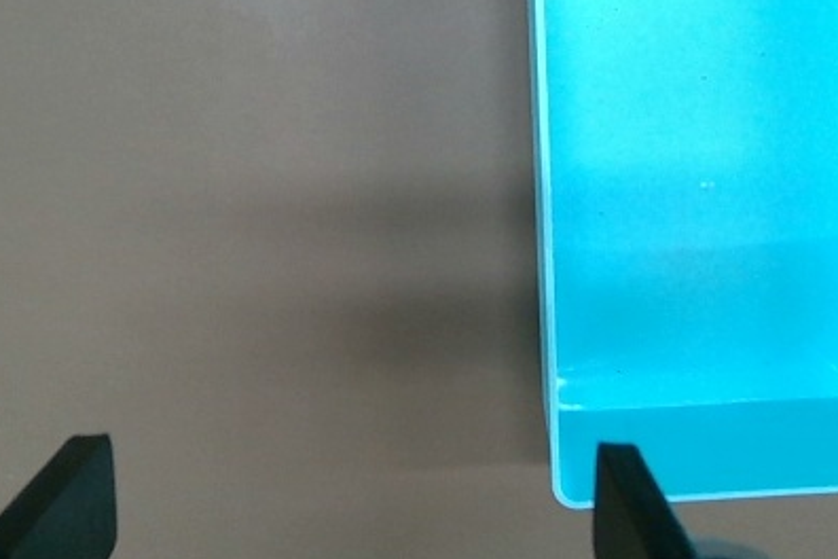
Input: Do I correct left or right to get aligned with the blue box located at [764, 87]?
Output: Right
Input: Looking at the wrist feed, should the fingers be moved up or down to point at the blue box located at [764, 87]?
Output: Up
Input: How much further along its pointing direction must the tool tip go to reach the level of the blue box located at [764, 87]?
Output: Roughly 0.364m
